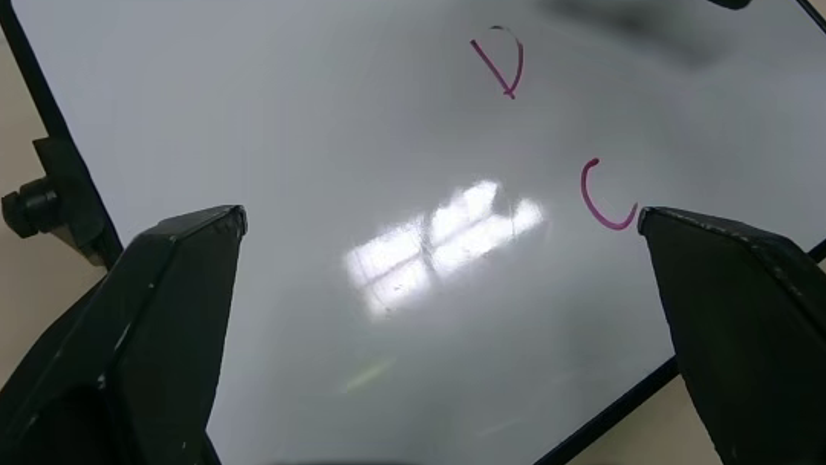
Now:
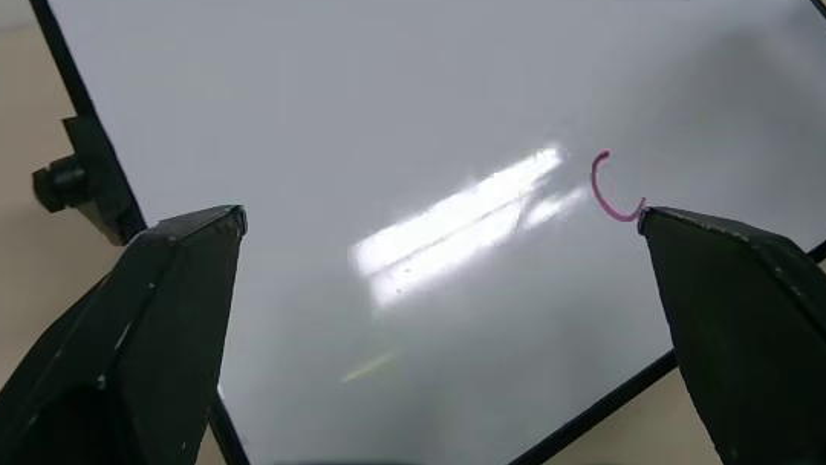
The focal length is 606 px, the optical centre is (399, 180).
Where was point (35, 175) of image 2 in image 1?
[5, 199]
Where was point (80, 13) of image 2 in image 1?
[50, 30]
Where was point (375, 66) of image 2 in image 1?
[357, 76]
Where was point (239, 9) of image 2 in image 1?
[215, 22]
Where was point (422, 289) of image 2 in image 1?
[413, 304]
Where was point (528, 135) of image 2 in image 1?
[516, 141]
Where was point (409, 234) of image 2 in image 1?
[397, 247]
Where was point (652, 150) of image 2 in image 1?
[643, 153]
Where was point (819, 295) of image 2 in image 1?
on the gripper
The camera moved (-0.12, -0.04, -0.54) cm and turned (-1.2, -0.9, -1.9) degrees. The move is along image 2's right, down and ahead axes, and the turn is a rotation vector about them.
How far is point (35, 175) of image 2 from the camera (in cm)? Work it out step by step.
Match in image 1: (5, 199)
Lens distortion: small
Without the rotation = (5, 199) rotated by (1.2, 0.9, 1.9) degrees = (18, 173)
Disparity in x = 18 - 35 = -17 px
Pixels from centre = 18 - 399 = -381 px
Depth = (focal length * move right - pixels from centre * move ahead) / disparity = (606 * (-0.12) - (-381) * (-0.54)) / (-17) = (-72.72 - 205.74) / (-17) = -278.46 / (-17) = 16.4 cm
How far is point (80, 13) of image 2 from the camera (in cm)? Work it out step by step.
Match in image 1: (50, 30)
Lens distortion: small
Without the rotation = (50, 30) rotated by (1.2, 0.9, 1.9) degrees = (66, 7)
Disparity in x = 66 - 80 = -14 px
Pixels from centre = 66 - 399 = -333 px
Depth = (focal length * move right - pixels from centre * move ahead) / disparity = (606 * (-0.12) - (-333) * (-0.54)) / (-14) = (-72.72 - 179.82) / (-14) = -252.54 / (-14) = 18.0 cm
